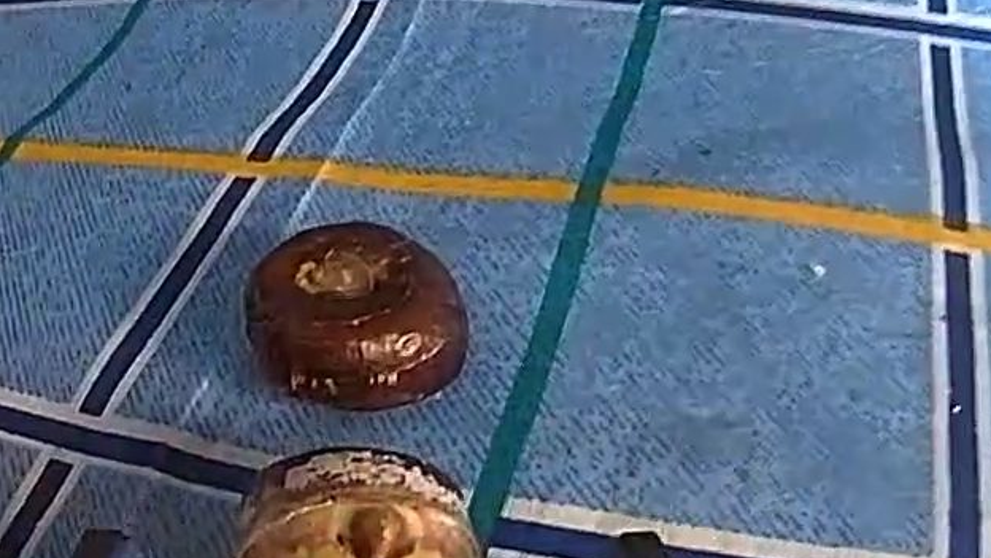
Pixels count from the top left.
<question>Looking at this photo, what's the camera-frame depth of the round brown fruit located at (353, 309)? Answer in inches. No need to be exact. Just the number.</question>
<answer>6</answer>
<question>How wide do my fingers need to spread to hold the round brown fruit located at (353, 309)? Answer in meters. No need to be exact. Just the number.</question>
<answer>0.04</answer>
